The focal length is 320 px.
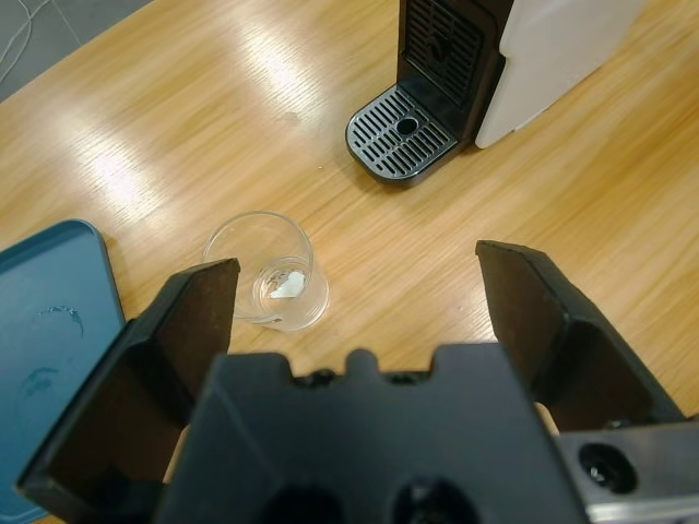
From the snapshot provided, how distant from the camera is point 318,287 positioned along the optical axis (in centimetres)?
25.0

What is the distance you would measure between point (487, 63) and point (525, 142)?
0.397 ft

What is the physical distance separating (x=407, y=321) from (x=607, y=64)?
33.1cm

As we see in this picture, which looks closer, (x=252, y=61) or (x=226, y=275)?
(x=226, y=275)

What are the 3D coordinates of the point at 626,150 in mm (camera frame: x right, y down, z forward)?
(247, -122, 292)

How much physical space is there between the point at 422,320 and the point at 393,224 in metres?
0.09

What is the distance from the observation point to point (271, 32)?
359 mm

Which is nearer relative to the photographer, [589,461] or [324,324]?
[589,461]

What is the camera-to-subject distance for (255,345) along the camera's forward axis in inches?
10.62

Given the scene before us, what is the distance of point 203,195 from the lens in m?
0.31

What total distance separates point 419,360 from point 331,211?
15.2 cm

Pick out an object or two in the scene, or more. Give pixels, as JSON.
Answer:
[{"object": "clear glass", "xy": [269, 270]}]

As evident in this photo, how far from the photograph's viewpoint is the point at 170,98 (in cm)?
34.4

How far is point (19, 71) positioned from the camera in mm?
1431

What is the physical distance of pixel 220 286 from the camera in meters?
0.11

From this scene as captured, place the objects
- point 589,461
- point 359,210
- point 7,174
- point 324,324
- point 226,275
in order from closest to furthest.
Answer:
point 589,461 < point 226,275 < point 324,324 < point 359,210 < point 7,174

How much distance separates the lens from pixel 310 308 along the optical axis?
258 millimetres

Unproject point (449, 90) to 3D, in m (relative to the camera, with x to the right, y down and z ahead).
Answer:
(0.070, -0.146, 0.245)
